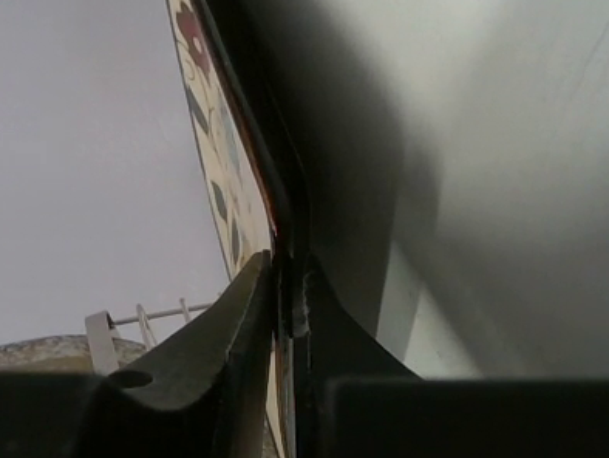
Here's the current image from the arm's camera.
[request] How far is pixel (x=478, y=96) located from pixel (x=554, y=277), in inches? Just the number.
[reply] 1.2
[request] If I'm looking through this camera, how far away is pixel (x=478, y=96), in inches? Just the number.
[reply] 3.8
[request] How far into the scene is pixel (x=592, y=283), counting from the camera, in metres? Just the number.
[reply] 0.084
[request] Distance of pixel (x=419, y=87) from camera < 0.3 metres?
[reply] Yes.
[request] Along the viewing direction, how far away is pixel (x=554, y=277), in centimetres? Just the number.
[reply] 9.3
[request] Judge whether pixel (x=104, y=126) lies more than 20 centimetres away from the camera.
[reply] Yes.
